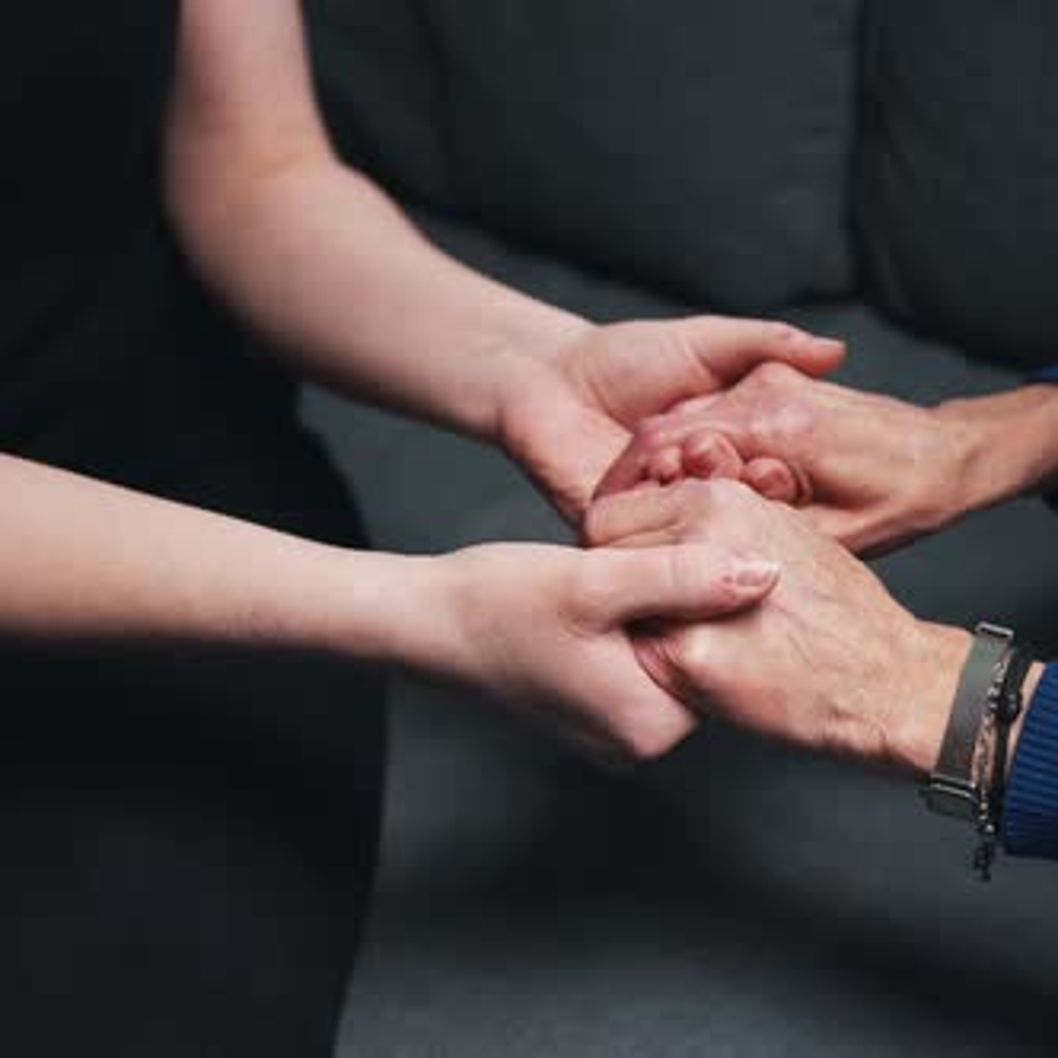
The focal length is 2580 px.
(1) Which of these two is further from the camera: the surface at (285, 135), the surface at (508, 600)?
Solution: the surface at (285, 135)
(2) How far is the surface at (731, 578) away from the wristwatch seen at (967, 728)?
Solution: around 0.103m
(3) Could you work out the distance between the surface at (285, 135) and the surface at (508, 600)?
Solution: around 0.310m
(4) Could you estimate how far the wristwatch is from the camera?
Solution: around 0.949m
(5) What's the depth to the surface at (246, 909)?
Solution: around 1.007m
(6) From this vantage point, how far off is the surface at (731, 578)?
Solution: around 0.955m
